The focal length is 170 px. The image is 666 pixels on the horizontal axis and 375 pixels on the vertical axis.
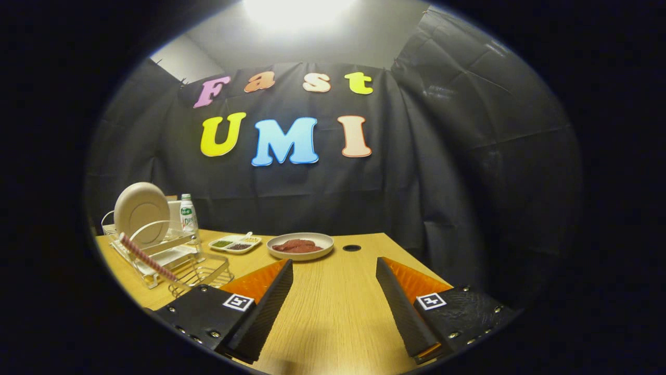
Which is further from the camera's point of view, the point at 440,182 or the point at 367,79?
the point at 367,79

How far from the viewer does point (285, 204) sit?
81.7cm

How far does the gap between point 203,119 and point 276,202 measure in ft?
2.867

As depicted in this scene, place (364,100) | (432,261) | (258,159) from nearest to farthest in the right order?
(432,261), (258,159), (364,100)

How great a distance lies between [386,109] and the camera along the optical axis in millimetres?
902

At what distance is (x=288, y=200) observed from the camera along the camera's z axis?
2.690ft

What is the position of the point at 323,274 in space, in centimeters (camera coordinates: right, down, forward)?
(-2.8, 18.7, 31.3)

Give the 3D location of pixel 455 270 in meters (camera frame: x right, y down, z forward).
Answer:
(0.528, 0.390, 0.550)

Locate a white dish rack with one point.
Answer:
[156,255]

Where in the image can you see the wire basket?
(203, 273)

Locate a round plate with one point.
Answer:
(141,212)

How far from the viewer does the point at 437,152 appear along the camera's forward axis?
0.711m

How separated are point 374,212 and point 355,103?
2.452 ft

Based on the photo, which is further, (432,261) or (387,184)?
(387,184)

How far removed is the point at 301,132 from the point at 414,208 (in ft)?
2.477

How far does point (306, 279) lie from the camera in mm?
288

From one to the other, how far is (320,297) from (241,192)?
2.526 feet

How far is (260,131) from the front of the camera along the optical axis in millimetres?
820

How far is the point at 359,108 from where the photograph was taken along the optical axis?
2.949 feet

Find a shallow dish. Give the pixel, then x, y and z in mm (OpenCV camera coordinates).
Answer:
[300, 246], at (-99, 160, 436)

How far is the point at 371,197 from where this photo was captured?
33.90 inches
